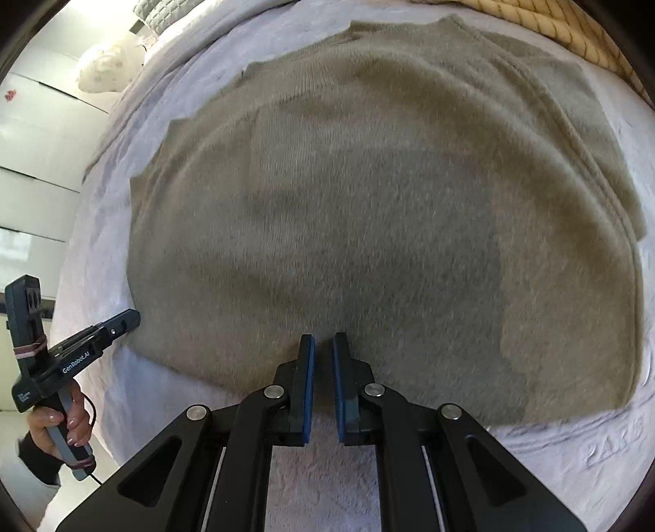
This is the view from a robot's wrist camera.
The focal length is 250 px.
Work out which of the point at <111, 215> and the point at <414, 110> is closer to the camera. the point at <414, 110>
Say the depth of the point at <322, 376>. approximately 4.6 inches
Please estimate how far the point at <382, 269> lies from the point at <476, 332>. approximately 2.0 inches
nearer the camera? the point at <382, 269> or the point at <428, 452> the point at <428, 452>
